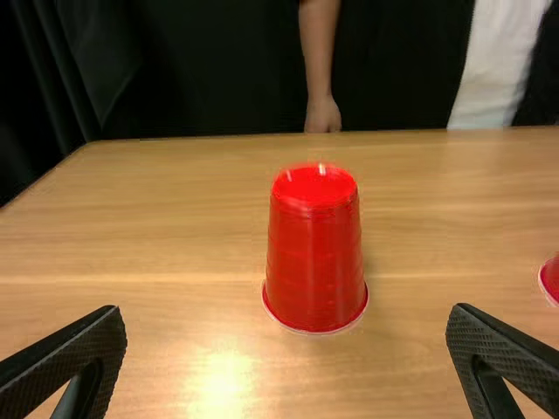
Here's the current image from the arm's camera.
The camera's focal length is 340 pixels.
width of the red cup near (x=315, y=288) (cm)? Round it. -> about 7 cm
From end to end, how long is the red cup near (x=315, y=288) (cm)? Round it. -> about 13 cm
